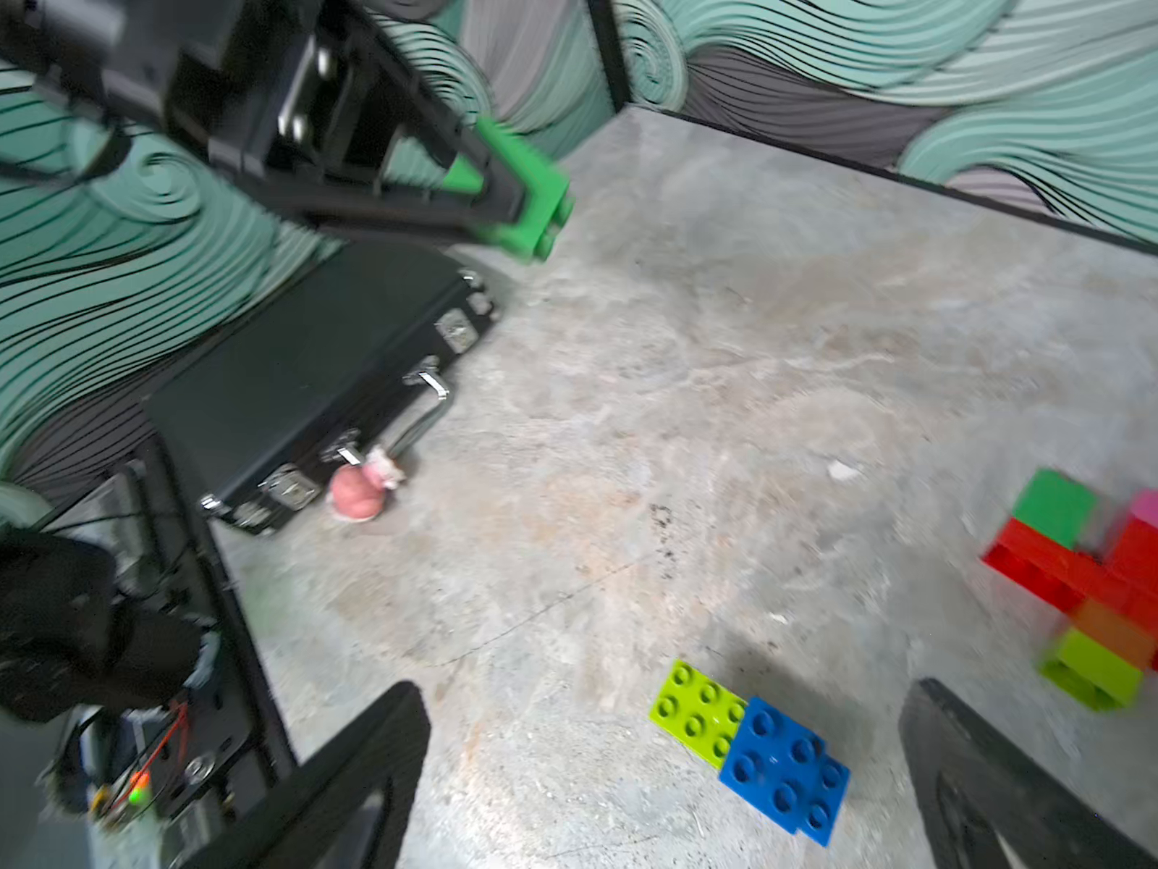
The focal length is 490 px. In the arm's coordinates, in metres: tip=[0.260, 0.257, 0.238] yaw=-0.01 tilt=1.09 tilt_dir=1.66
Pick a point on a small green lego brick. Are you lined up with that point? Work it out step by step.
Small green lego brick: pixel (695, 710)
Where the gripper would land if lowered straight down: (721, 763)
Gap right in the image ≈ -0.012 m
Gap up in the image ≈ 0.022 m
Image right, in the arm's axes = (cos(yaw), sin(yaw)) = (cos(-0.01), sin(-0.01)) = (1.000, -0.010)
Image up, in the arm's axes = (-sin(yaw), cos(yaw)) = (0.010, 1.000)
Move = gap right × image right + gap up × image up = -0.012 × (1.000, -0.010) + 0.022 × (0.010, 1.000) = (-0.012, 0.022) m
Goal = tip + move = (0.260, 0.257) + (-0.012, 0.022) = (0.248, 0.279) m
Length of the move = √((-0.012)² + 0.022²) = 0.025 m
Lined up (within 0.02 m)? 0.025 ≥ 0.02, so no
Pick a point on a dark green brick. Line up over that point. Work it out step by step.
Dark green brick: pixel (1052, 505)
Where the gripper would land if lowered straight down: (721, 763)
Gap right in the image ≈ 0.209 m
Gap up in the image ≈ 0.126 m
Image right, in the arm's axes = (cos(yaw), sin(yaw)) = (cos(-0.01), sin(-0.01)) = (1.000, -0.010)
Image up, in the arm's axes = (-sin(yaw), cos(yaw)) = (0.010, 1.000)
Move = gap right × image right + gap up × image up = 0.209 × (1.000, -0.010) + 0.126 × (0.010, 1.000) = (0.210, 0.124) m
Goal = tip + move = (0.260, 0.257) + (0.210, 0.124) = (0.470, 0.381) m
Length of the move = √(0.210² + 0.124²) = 0.244 m
Already lined up (within 0.02 m)? 0.244 ≥ 0.02, so no
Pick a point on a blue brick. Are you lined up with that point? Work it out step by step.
Blue brick: pixel (782, 773)
Where the gripper would land if lowered straight down: (721, 763)
Gap right in the image ≈ 0.026 m
Gap up in the image ≈ -0.005 m
Image right, in the arm's axes = (cos(yaw), sin(yaw)) = (cos(-0.01), sin(-0.01)) = (1.000, -0.010)
Image up, in the arm's axes = (-sin(yaw), cos(yaw)) = (0.010, 1.000)
Move = gap right × image right + gap up × image up = 0.026 × (1.000, -0.010) + (-0.005) × (0.010, 1.000) = (0.026, -0.005) m
Goal = tip + move = (0.260, 0.257) + (0.026, -0.005) = (0.286, 0.252) m
Length of the move = √(0.026² + (-0.005)²) = 0.026 m
Lined up (within 0.02 m)? 0.026 ≥ 0.02, so no
